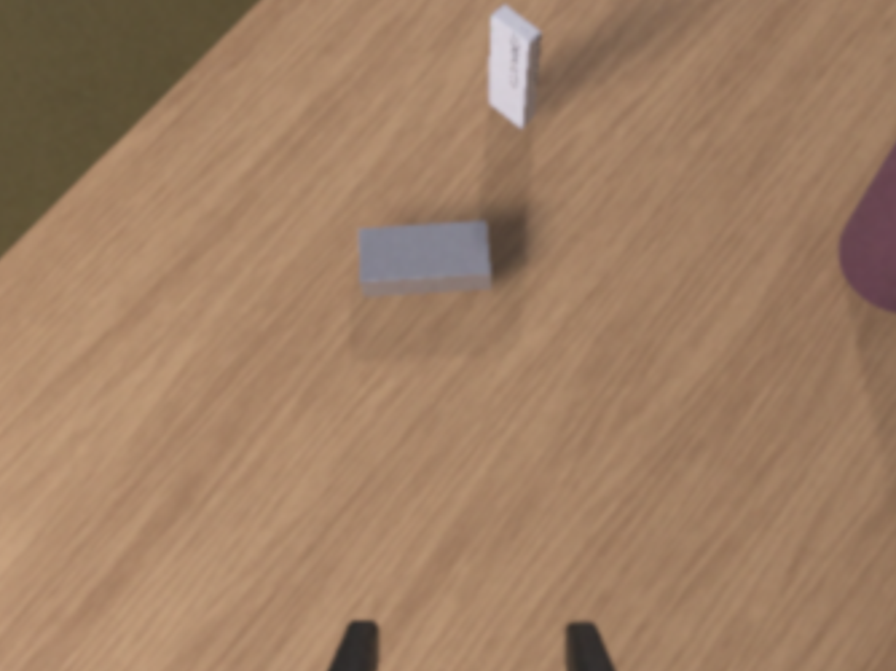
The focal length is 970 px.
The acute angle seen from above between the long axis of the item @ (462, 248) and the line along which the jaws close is 4°.
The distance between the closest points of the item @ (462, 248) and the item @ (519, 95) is 70 millimeters.
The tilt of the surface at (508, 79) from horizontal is 90°.
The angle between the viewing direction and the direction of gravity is 22°.
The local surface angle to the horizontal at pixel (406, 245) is 0°.
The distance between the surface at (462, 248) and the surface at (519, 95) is 91 millimeters.
